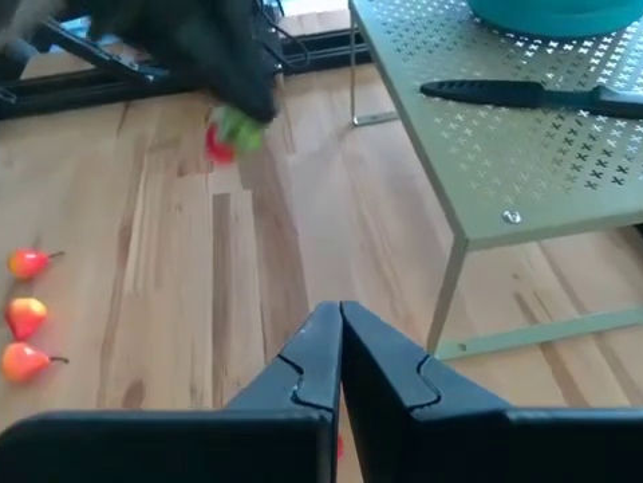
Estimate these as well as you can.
which is nearer, the spot at pixel x=426, y=63 or the spot at pixel x=156, y=30
the spot at pixel x=156, y=30
which is nearer, the spot at pixel x=556, y=144 or the spot at pixel x=464, y=42
the spot at pixel x=556, y=144
which is nearer, the spot at pixel x=103, y=309 or the spot at pixel x=189, y=205
the spot at pixel x=103, y=309
What is the distance between the camera and the spot at pixel x=42, y=357?
0.352 metres
